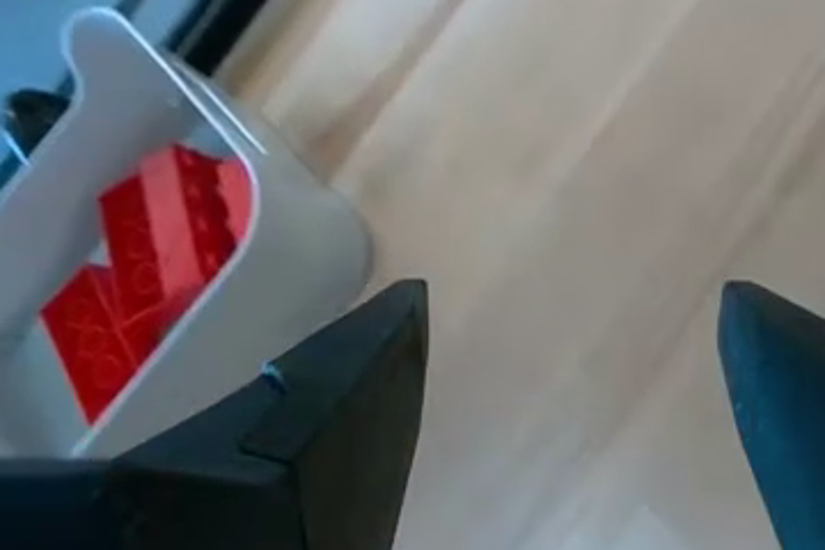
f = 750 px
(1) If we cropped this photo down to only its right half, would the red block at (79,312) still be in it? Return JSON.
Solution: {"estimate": "no"}
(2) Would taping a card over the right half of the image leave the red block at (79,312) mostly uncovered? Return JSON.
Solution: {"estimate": "yes"}
